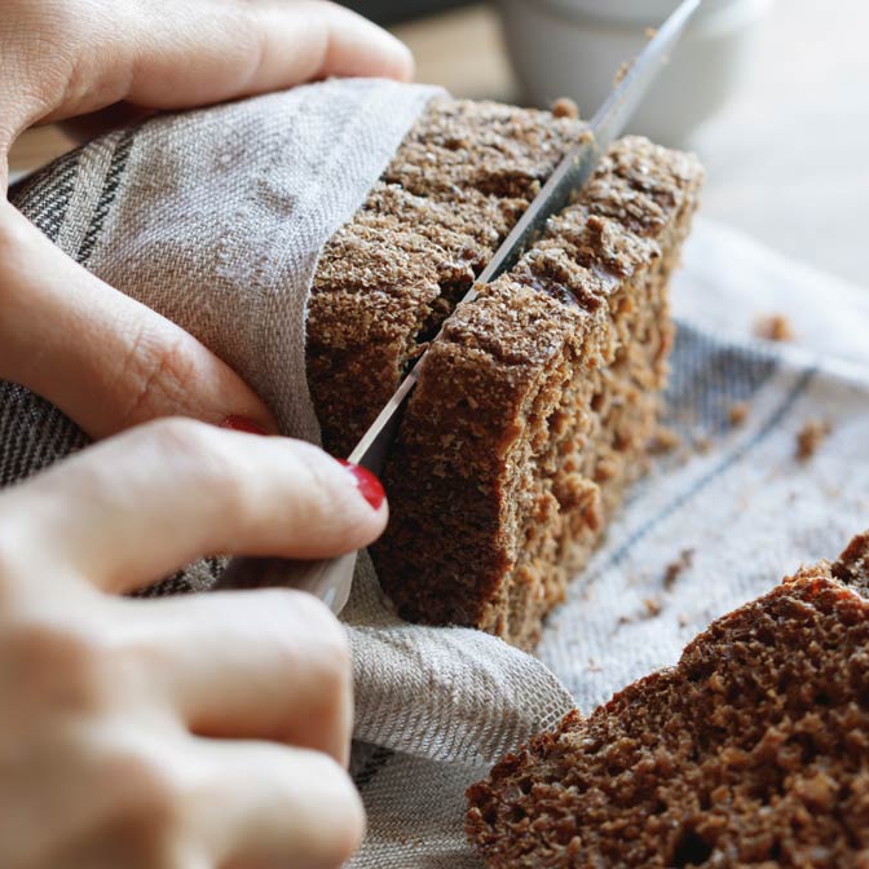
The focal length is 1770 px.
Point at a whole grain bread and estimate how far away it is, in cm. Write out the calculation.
Location: (502, 354)
Opposite edges: (467, 622), (529, 110)
Size in the image = √((529 − 467)² + (622 − 110)²) = 516 px
Real size ≈ 11.5 cm
Distance = focal length × real size ÷ size in the image = 1770 × 11.5 ÷ 516 = 39.4 cm
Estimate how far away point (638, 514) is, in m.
0.489
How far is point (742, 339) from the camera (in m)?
0.532
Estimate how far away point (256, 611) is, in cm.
29.9
